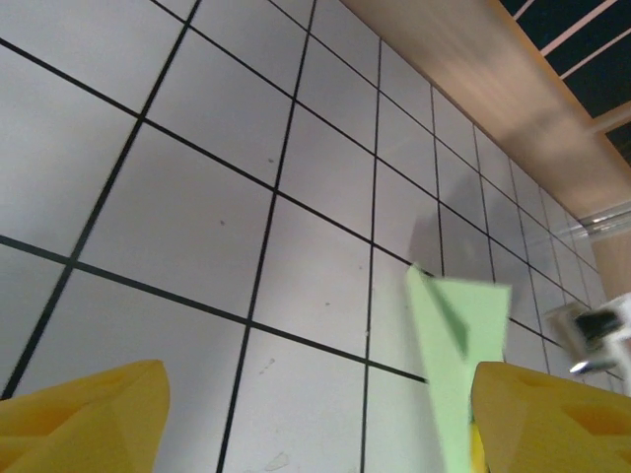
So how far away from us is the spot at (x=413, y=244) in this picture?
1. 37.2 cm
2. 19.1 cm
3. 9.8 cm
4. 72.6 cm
1. 37.2 cm
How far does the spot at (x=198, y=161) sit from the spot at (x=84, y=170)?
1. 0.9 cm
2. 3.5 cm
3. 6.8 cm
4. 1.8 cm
3. 6.8 cm
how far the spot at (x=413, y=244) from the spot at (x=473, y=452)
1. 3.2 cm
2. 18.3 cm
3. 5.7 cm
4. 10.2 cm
2. 18.3 cm
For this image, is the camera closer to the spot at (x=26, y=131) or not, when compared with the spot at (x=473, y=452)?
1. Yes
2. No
1. Yes
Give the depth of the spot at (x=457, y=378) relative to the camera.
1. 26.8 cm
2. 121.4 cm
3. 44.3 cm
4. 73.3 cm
1. 26.8 cm
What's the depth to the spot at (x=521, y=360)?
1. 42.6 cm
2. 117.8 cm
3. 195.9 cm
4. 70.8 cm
1. 42.6 cm
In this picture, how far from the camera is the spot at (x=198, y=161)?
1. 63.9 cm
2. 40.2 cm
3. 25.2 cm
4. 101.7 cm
3. 25.2 cm
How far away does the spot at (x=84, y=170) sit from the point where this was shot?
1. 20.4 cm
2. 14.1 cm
1. 20.4 cm
